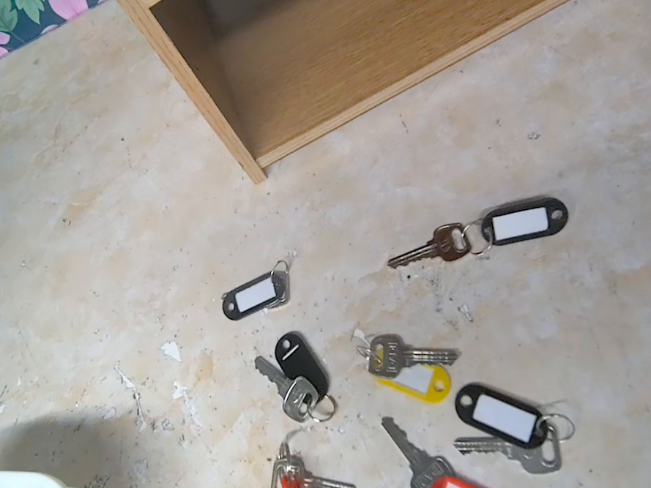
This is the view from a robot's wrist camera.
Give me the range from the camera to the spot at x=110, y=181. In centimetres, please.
Looks like 43.6 centimetres.
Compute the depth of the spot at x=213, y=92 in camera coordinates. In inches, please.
Roughly 13.0 inches from the viewpoint.
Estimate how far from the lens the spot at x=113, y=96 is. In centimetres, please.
The depth is 48.1 centimetres.
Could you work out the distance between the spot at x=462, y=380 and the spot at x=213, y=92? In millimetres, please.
Estimated: 232 millimetres.
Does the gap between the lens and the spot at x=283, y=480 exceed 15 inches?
no
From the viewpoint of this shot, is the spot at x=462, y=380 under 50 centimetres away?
yes
